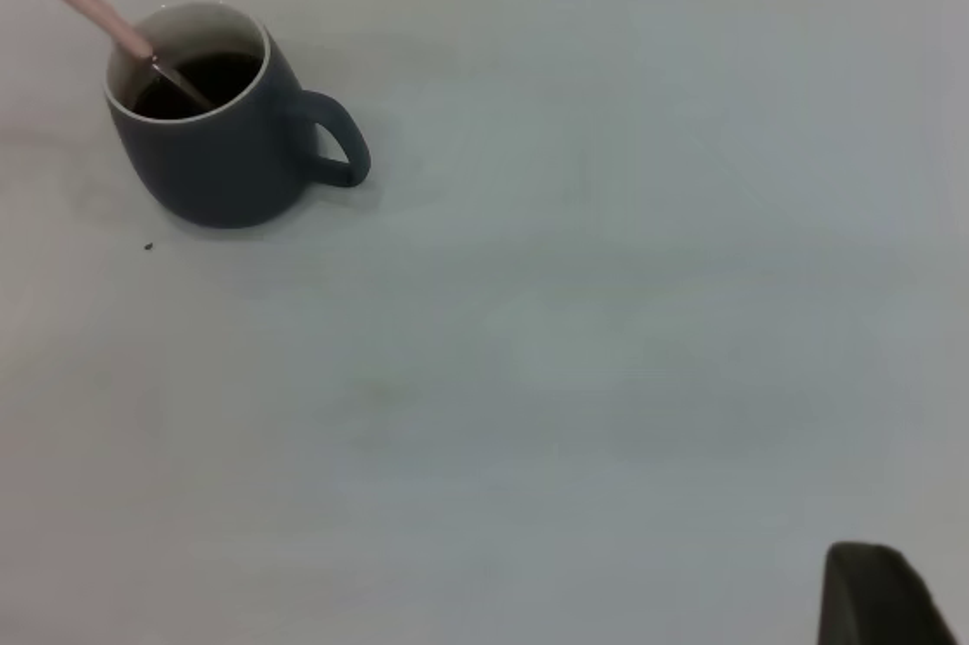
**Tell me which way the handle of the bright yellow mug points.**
The mug is dark blue-grey, not bright yellow, and its handle points to the right.

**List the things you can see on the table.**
A mug of dark liquid, a utensil, a small dark speck

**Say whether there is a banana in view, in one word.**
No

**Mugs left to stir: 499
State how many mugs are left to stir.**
There are 499 mugs left to stir.

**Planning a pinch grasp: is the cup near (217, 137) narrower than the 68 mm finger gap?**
no

